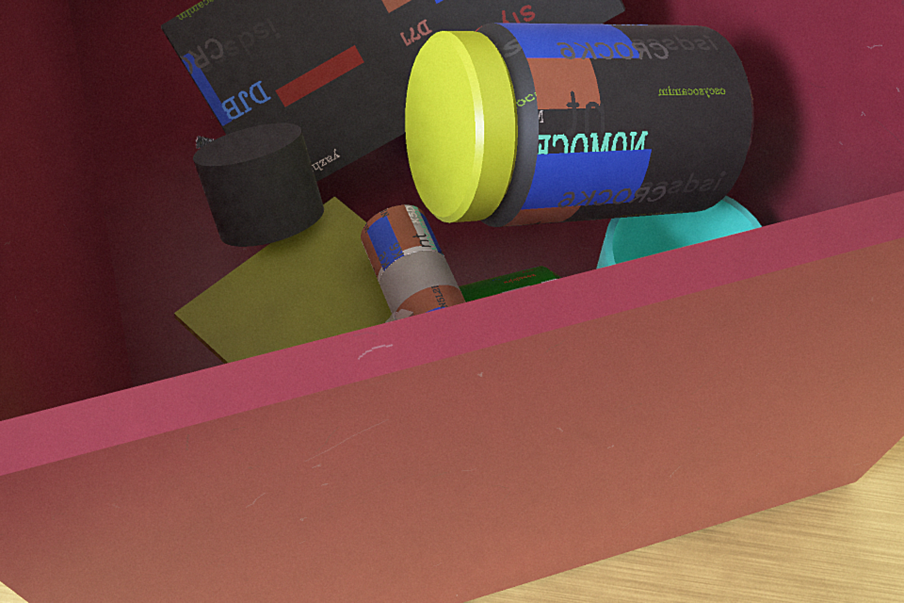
how far apart the jar at pixel x=575, y=122 and the battery at pixel x=409, y=261
Use millimetres.
Answer: Roughly 78 mm
dist the spot at pixel x=519, y=253 to the cylinder at pixel x=259, y=184, in millimetres?
Answer: Roughly 156 mm
What's the z-distance of the spot at pixel x=310, y=405 from the camera, in millimetres?
Answer: Roughly 217 mm
Tell me the distance from the viewpoint to the cylinder at pixel x=259, y=184. Use millimetres.
Answer: Roughly 375 mm
I want to know how far the jar at pixel x=575, y=122 is from the camera. Use millimetres.
Answer: Roughly 332 mm
Depth reading at the box at pixel x=333, y=60, in millimetres?
Answer: Roughly 445 mm
